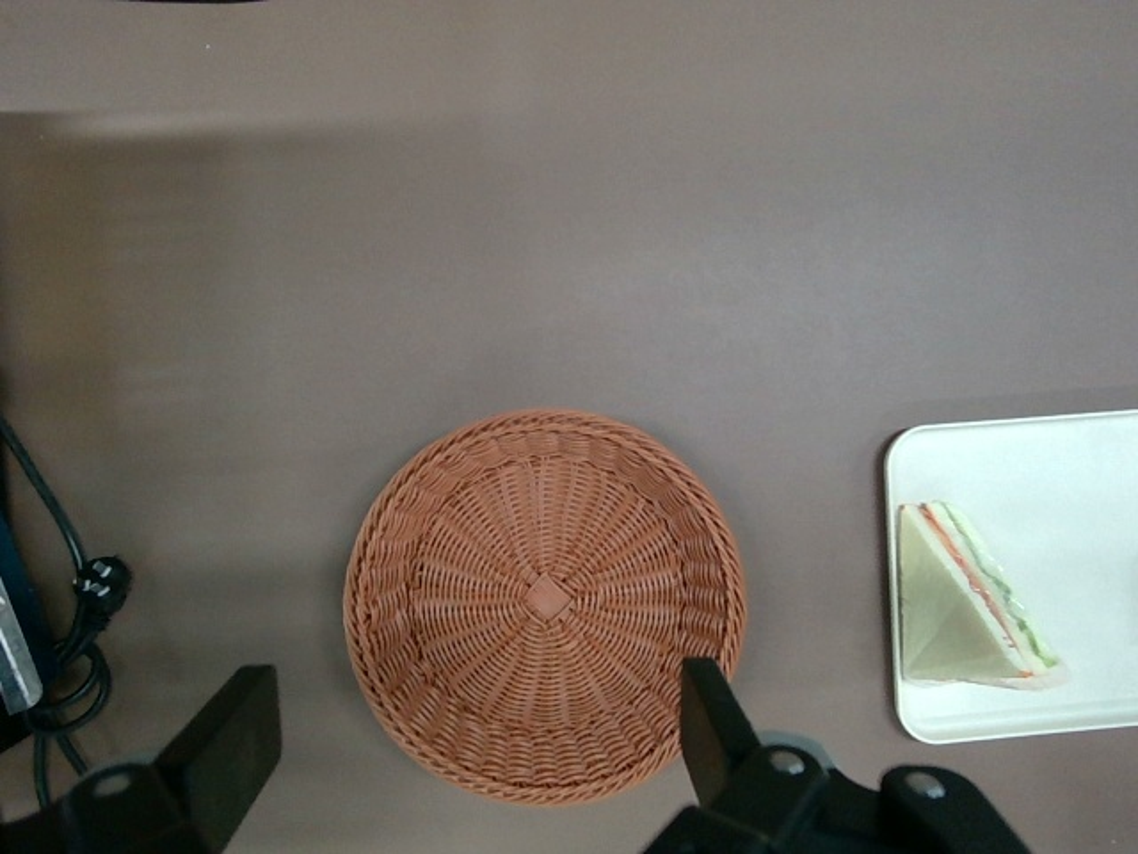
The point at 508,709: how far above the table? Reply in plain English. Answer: It's 16 millimeters up.
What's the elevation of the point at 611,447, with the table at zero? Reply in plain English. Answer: Its height is 42 millimeters.
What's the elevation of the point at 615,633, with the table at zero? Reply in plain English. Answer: It's 17 millimeters up.
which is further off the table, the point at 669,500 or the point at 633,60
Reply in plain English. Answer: It's the point at 669,500.
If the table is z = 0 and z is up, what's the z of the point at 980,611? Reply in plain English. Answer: Its height is 72 millimeters.
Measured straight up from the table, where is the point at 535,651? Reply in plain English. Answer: Its height is 17 millimeters.
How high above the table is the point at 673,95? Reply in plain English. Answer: Its height is 0 millimeters.
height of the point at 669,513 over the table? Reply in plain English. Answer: Its height is 21 millimeters.
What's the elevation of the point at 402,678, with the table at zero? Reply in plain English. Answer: Its height is 33 millimeters.
